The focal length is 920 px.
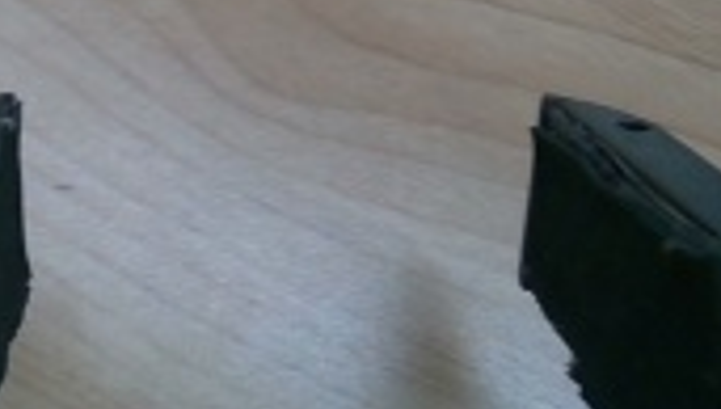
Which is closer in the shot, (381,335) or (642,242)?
(642,242)

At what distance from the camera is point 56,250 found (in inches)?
4.92

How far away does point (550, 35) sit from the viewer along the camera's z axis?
15.1 cm

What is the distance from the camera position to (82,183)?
12.9 cm

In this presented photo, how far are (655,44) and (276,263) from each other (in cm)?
7.2

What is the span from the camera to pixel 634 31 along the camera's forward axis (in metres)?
0.155

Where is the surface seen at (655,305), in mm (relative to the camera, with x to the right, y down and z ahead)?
(24, 8, 83)

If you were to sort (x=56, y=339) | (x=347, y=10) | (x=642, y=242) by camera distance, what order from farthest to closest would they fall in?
1. (x=347, y=10)
2. (x=56, y=339)
3. (x=642, y=242)

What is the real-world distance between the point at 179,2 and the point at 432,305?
0.060m

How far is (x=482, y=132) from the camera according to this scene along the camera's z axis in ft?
0.470

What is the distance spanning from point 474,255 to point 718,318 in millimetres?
62

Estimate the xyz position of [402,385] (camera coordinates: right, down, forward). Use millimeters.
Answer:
(5, 24, 128)

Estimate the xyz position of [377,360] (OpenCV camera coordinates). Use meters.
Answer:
(0.002, 0.021, 0.129)

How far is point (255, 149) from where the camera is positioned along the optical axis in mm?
136

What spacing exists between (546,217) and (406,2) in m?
0.061

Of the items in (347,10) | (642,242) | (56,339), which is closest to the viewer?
(642,242)

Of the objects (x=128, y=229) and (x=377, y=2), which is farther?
(x=377, y=2)

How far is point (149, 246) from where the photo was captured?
0.128m

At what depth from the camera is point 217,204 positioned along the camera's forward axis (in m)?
0.132

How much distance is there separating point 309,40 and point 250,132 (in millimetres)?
19

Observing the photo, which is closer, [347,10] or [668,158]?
[668,158]

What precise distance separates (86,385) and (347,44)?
0.212 ft

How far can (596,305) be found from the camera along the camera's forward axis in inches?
3.62
